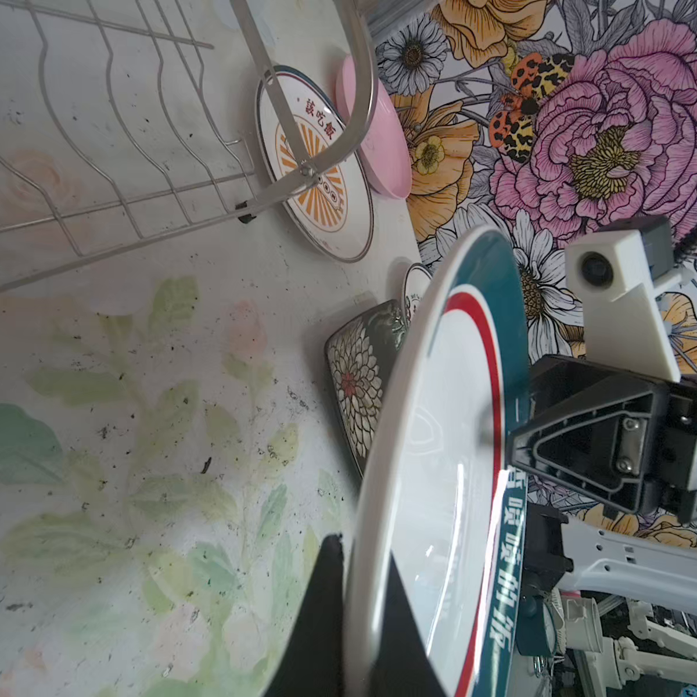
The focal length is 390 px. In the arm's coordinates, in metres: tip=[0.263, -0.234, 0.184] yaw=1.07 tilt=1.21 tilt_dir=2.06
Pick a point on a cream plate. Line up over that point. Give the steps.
Cream plate: at (331, 209)
Spot straight below the gripper: (46, 549)
Offset right in the image ≈ 0.191 m
Offset up in the image ≈ 0.324 m
Image right, in the arm's axes = (cos(yaw), sin(yaw)) = (cos(1.07), sin(1.07)) = (0.480, 0.877)
Image up, in the arm's axes = (-sin(yaw), cos(yaw)) = (-0.877, 0.480)
Move = offset right · image right + offset up · image up = 0.191 · (0.480, 0.877) + 0.324 · (-0.877, 0.480) = (-0.192, 0.323) m
Target = tip + move = (0.263, -0.234) + (-0.192, 0.323) = (0.071, 0.089) m
Distance to move = √((-0.192)² + 0.323²) = 0.376 m
Already lined up (within 0.02 m)? 0.376 ≥ 0.02, so no
